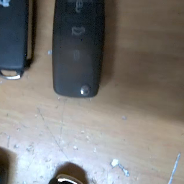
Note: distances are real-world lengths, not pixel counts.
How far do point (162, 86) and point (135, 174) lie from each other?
64 mm

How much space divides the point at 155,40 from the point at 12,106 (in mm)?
113

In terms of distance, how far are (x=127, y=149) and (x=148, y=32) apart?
0.254ft

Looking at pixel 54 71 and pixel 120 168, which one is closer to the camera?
pixel 54 71

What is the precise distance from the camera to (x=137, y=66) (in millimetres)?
139

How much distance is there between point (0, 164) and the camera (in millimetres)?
155

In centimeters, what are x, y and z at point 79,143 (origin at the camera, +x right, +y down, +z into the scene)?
(-1.0, 3.8, 15.1)

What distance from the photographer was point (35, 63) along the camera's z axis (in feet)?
0.48

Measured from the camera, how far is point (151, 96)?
14.1 cm

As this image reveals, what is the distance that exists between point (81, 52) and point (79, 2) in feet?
0.09

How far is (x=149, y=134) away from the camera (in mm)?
145

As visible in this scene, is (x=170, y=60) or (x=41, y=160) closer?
(x=170, y=60)

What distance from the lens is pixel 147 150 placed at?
0.15m

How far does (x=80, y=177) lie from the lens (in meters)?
0.15

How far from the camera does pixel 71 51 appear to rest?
125 mm

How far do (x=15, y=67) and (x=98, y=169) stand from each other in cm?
9.4

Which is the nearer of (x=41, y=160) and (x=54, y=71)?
(x=54, y=71)

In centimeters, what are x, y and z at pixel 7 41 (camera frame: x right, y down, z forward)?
(-5.6, -3.1, 12.9)

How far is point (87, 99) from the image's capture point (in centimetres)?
14.6

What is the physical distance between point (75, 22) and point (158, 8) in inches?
2.12

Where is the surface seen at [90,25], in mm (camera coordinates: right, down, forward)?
(-2, -37, 122)
